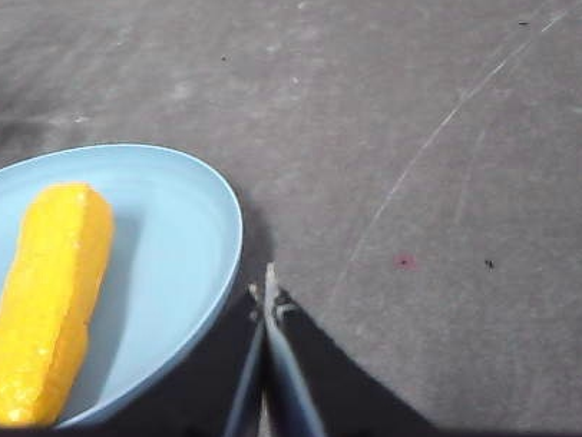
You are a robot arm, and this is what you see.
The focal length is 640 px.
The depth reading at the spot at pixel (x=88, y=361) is 27.6 centimeters.
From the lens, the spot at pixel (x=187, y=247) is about 32.3 centimeters away.
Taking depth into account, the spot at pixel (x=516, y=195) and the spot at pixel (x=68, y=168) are 24.6 centimeters apart.
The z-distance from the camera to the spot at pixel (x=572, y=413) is 22.9 centimeters.
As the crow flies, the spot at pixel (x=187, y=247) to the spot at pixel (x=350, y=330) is 9.7 centimeters.
